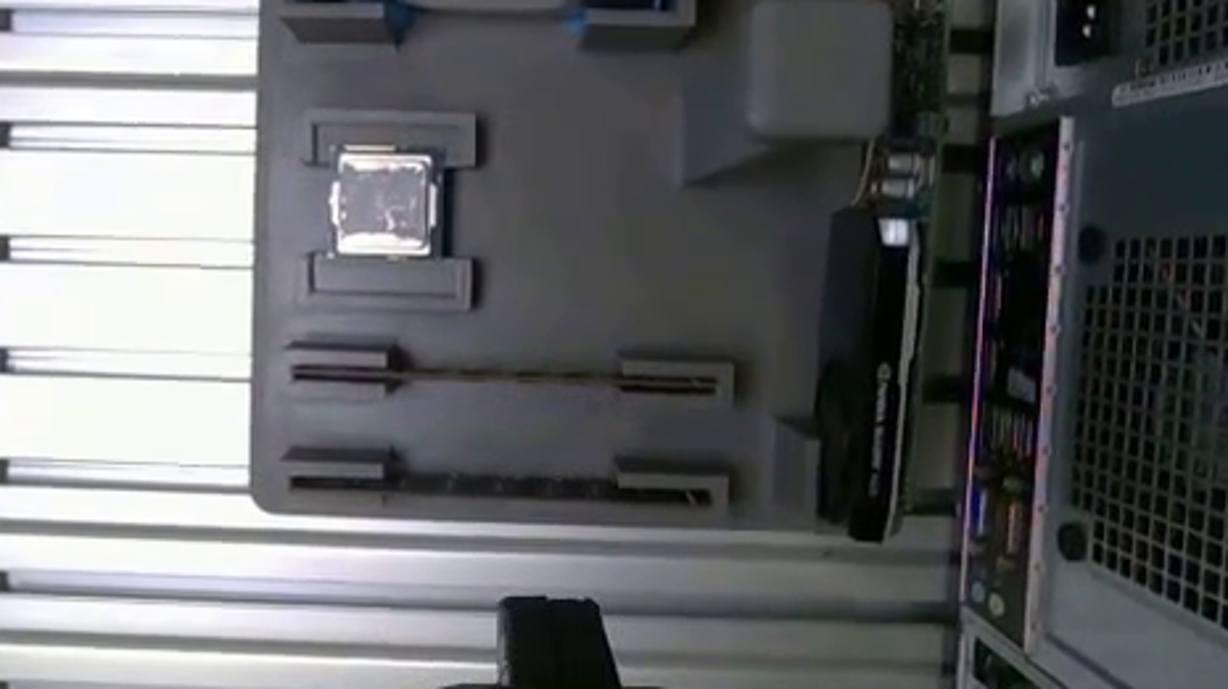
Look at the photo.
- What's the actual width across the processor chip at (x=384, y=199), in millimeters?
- 34 millimeters.
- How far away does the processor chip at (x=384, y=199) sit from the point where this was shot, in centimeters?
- 33.9 centimeters.
